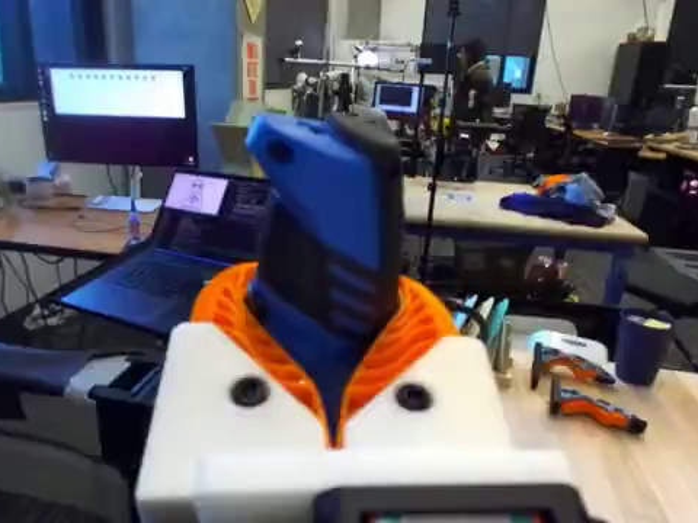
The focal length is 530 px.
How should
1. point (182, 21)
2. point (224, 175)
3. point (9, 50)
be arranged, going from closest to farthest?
point (224, 175) → point (9, 50) → point (182, 21)

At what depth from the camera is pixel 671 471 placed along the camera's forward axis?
2.142ft

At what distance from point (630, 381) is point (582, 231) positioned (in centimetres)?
154.8

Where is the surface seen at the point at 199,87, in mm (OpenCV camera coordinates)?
(-908, -1060, 3185)

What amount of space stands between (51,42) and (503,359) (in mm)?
3090

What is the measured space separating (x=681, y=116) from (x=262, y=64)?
13.766ft

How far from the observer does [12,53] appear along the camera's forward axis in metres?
2.597

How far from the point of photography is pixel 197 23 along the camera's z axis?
307.8cm

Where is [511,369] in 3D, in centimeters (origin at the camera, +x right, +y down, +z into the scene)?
(25.2, 16.9, 84.5)

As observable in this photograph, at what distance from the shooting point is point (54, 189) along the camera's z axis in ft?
6.250

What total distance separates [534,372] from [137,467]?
0.622m

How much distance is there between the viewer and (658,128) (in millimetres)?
5418

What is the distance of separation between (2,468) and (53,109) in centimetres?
190.6

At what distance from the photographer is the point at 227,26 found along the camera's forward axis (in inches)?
120.62

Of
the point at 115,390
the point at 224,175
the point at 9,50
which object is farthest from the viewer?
the point at 9,50

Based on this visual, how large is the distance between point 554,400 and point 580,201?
1.915 meters

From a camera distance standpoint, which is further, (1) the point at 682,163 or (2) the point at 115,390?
(1) the point at 682,163

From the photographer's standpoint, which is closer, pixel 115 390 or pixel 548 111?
pixel 115 390

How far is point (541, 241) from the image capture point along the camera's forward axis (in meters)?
2.301

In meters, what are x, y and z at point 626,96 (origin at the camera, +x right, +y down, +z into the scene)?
(2.812, -1.683, 5.525)

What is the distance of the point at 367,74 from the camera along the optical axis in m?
5.212

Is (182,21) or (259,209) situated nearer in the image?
(259,209)

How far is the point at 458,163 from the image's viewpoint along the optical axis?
3507mm
